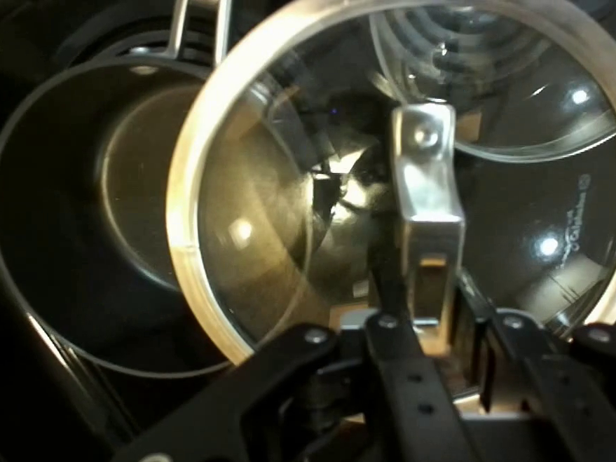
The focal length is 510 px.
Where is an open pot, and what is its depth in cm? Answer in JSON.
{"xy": [56, 224], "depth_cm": 32.4}
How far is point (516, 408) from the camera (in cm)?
11.0
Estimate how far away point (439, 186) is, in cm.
15.7
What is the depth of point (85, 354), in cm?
29.5
